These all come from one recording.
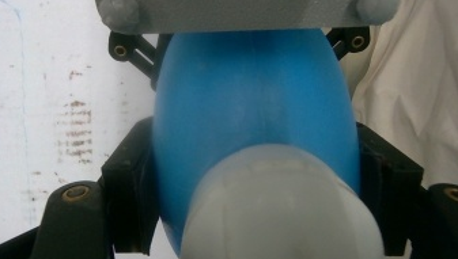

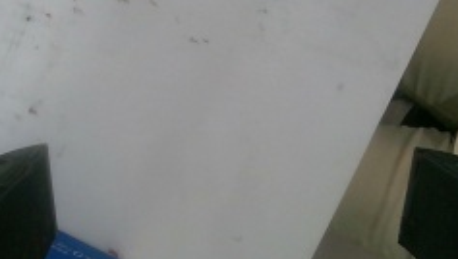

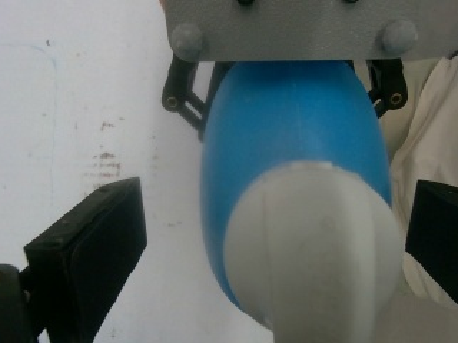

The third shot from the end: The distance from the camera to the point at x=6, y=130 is 331 mm.
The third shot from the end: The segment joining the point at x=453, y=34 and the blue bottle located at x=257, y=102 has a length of 398 mm.
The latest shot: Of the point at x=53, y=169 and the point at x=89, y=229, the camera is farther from the point at x=53, y=169.
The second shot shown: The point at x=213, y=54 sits 341 mm from the camera.
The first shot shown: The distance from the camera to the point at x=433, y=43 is 376 mm.
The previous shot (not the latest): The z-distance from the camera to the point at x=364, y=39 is 347 mm.
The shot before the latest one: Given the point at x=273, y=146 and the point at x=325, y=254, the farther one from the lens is the point at x=325, y=254.
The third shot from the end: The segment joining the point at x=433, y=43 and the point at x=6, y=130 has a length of 532 mm.
